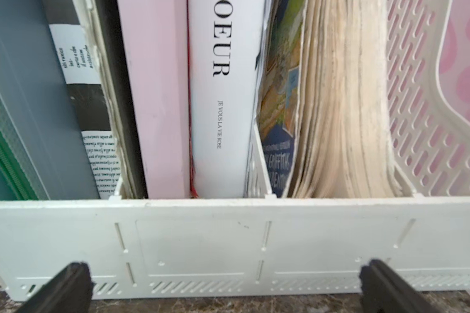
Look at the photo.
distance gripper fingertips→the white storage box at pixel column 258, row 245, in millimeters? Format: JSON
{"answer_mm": 71}

